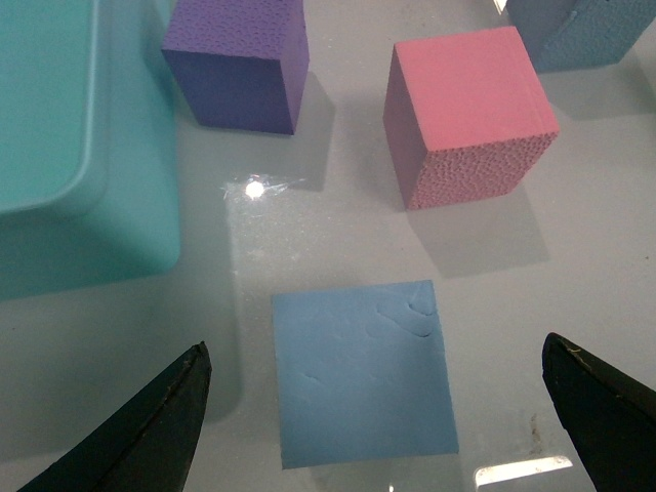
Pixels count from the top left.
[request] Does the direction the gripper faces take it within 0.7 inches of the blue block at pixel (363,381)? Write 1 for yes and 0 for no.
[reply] 0
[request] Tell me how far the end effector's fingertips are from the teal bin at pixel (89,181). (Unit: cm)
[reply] 9.8 centimeters
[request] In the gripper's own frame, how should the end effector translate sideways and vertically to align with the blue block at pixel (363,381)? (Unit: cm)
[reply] right by 0.3 centimeters and down by 4.0 centimeters
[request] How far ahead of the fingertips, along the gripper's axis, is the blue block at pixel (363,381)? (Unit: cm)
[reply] 2.3 centimeters
